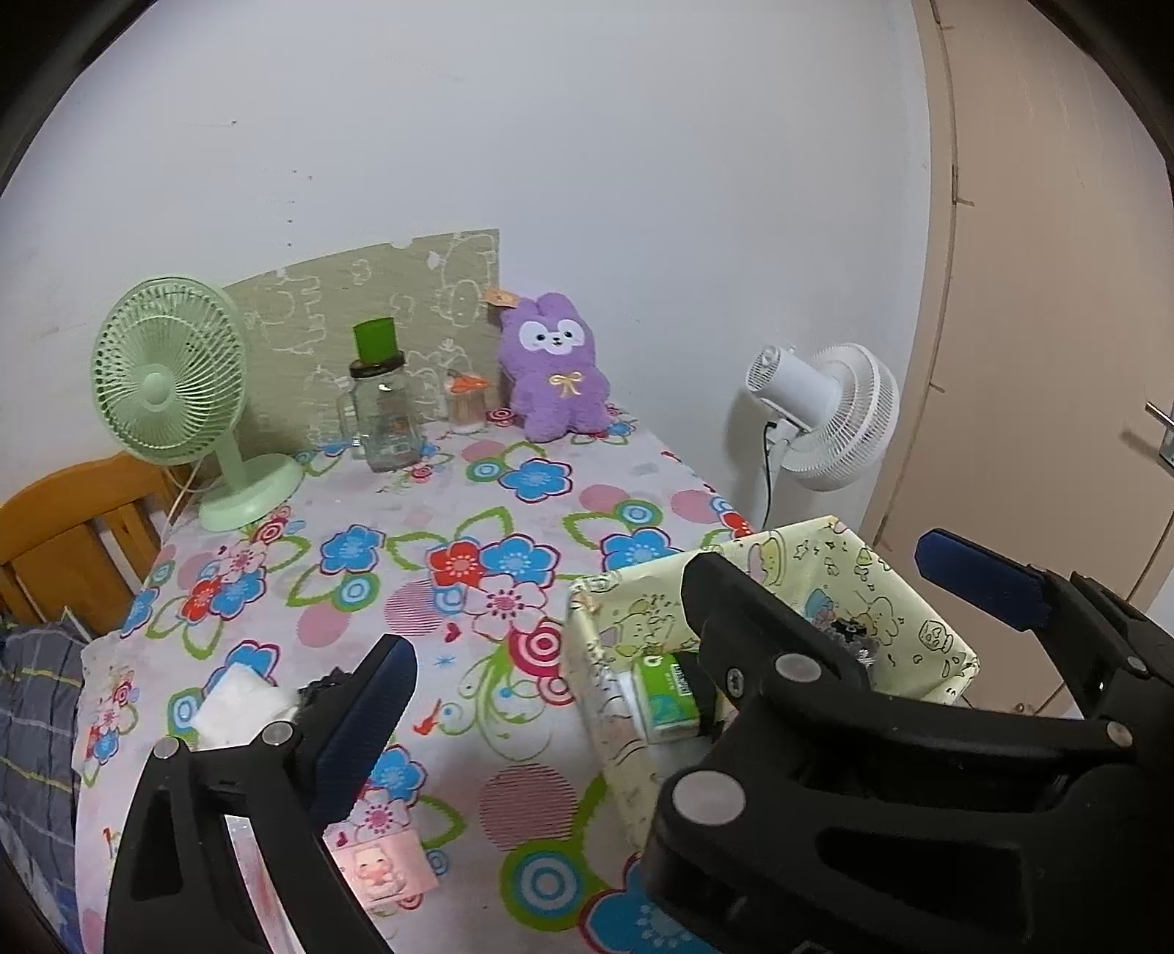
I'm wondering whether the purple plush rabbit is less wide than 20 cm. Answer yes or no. yes
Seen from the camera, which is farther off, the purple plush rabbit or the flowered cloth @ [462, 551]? the purple plush rabbit
